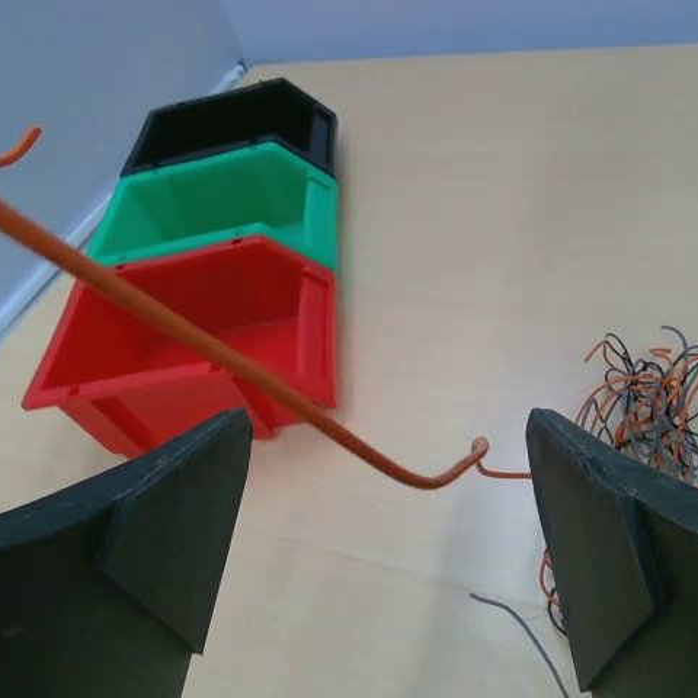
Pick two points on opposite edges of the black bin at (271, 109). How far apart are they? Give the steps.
Real span ~ 18.4 cm
Edges: (142, 128), (336, 127)
Span in pixels = sqrt((336 - 142)**2 + (128 - 127)**2) = 194 px
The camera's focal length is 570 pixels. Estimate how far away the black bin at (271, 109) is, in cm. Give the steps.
Distance from the camera = focal length * real span / span in pixels = 570 * 18.4 / 194 = 54.1 cm
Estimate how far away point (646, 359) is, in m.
0.36
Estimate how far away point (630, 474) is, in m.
0.10
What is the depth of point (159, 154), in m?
0.54
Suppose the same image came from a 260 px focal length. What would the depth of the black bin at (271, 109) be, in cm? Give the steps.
Distance from the camera = focal length * real span / span in pixels = 260 * 18.4 / 194 = 24.7 cm
